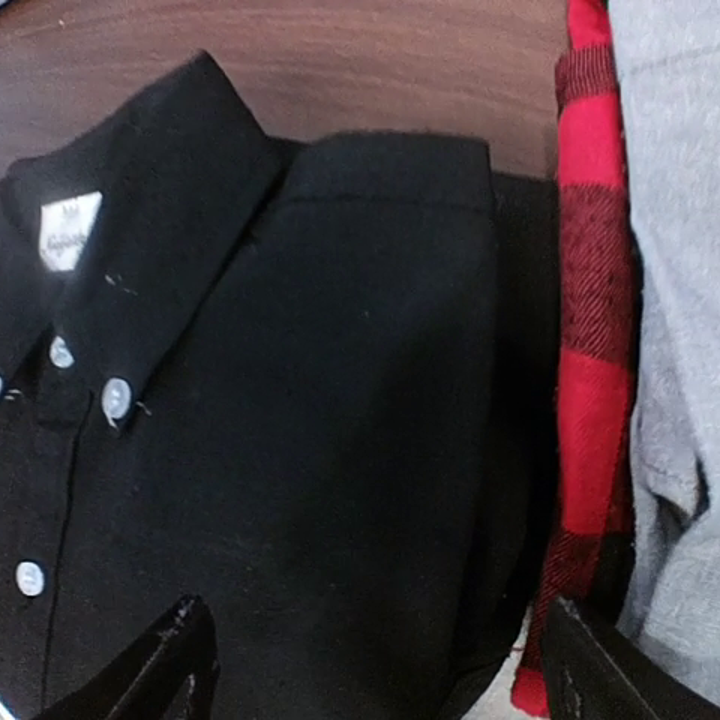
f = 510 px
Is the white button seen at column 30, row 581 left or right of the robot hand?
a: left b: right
a
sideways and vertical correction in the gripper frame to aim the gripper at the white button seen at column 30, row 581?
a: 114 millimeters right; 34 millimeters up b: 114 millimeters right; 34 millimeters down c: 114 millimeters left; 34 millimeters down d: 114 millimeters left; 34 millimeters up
c
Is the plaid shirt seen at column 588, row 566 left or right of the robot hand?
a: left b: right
b
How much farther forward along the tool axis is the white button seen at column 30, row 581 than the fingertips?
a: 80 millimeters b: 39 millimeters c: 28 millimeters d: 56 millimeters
c
